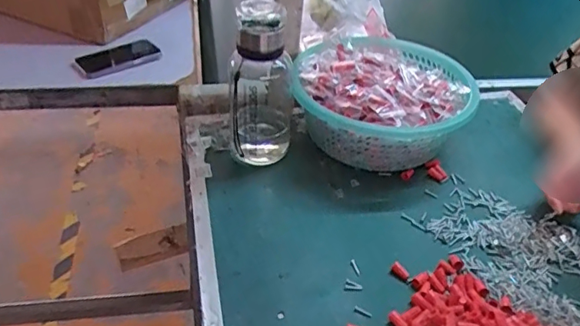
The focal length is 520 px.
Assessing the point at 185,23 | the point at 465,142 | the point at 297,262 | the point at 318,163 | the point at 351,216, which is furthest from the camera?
the point at 185,23

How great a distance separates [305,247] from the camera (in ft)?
2.114

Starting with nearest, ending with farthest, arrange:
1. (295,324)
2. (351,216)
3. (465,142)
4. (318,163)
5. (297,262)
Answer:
1. (295,324)
2. (297,262)
3. (351,216)
4. (318,163)
5. (465,142)

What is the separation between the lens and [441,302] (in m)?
0.569

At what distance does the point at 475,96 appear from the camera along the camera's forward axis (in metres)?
0.778

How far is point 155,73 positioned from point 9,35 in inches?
16.34

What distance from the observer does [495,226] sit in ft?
2.245

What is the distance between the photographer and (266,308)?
1.881ft

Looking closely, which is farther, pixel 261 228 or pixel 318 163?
pixel 318 163

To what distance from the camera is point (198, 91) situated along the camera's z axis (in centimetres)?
88.5

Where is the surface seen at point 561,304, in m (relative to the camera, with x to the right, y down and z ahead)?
(0.309, 0.161, 0.589)

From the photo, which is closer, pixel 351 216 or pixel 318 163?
pixel 351 216

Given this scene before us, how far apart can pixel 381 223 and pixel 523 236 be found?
18.1 centimetres

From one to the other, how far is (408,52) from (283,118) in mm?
272

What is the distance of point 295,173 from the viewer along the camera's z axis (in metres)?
0.755

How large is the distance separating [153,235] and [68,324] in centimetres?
29.7

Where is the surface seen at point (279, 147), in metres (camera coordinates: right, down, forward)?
(-0.015, -0.023, 0.769)

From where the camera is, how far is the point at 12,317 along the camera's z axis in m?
1.271

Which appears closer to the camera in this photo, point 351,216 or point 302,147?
point 351,216

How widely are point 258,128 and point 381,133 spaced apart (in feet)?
0.622

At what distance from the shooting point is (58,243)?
1654mm

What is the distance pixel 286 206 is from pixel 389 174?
16.7 centimetres

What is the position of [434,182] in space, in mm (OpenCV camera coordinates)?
(212, 29, 761)
